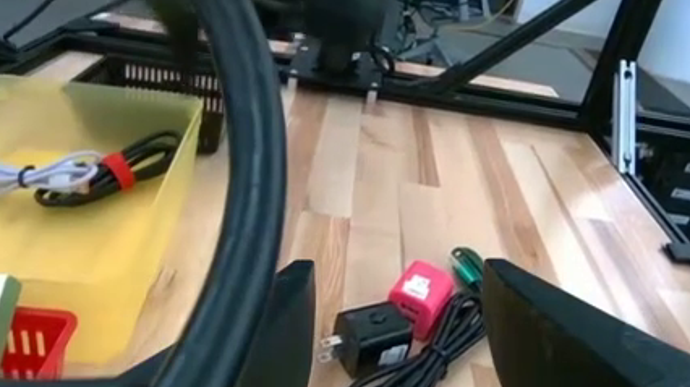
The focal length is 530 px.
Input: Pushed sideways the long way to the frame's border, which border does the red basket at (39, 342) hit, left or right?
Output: Right.
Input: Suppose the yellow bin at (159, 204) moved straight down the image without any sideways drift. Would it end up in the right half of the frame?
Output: No.
